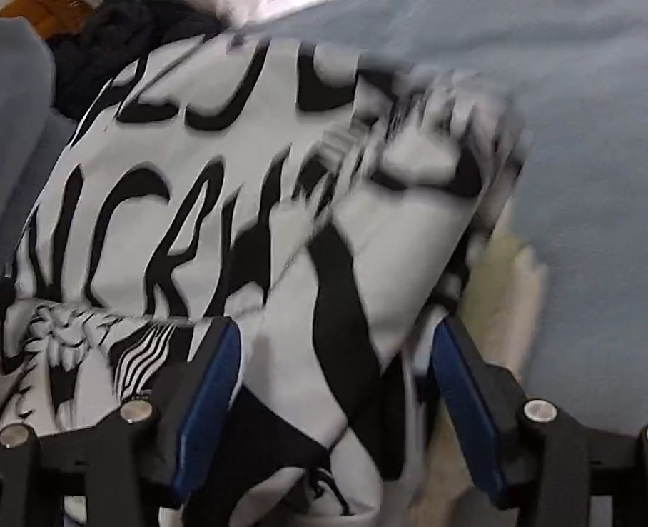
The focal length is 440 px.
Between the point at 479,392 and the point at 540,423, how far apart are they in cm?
1.6

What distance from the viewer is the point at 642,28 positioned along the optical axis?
0.353 metres

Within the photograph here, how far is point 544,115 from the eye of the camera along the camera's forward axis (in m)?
0.361

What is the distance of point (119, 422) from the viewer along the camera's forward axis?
7.5cm

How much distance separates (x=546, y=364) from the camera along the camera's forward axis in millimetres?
243

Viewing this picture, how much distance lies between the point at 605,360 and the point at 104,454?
0.849ft

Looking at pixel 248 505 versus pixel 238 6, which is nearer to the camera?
pixel 248 505

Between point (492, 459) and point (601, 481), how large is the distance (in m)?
0.024

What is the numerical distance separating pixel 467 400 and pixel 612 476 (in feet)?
0.122

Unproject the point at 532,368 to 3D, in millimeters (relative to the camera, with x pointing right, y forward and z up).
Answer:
(129, 247, -69)

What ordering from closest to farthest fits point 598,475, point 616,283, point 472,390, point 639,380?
1. point 598,475
2. point 472,390
3. point 639,380
4. point 616,283

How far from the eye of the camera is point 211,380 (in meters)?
0.095

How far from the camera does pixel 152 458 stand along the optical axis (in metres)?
0.072

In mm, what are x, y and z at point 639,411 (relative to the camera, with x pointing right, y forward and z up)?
(174, 189, -90)

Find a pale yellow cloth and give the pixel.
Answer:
[507, 285]

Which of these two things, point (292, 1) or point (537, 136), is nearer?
point (537, 136)

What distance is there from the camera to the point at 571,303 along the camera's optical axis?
255mm

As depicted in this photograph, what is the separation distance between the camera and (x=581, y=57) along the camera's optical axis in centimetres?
37.6
